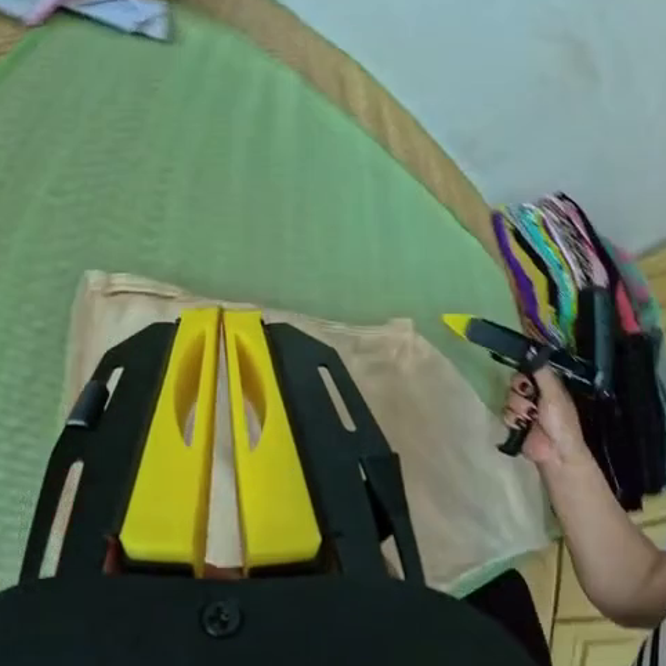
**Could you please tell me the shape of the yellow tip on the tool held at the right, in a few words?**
Pointed, like a cone

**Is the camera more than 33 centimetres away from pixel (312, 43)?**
Yes.

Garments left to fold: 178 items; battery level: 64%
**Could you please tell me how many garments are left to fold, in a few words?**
178 items

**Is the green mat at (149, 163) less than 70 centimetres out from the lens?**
Yes.

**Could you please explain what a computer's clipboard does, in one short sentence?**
It temporarily holds copied or cut data so it can be pasted elsewhere.

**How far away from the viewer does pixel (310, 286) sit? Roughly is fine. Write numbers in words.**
Fifty-one centimetres.

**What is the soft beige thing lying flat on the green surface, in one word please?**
Cloth

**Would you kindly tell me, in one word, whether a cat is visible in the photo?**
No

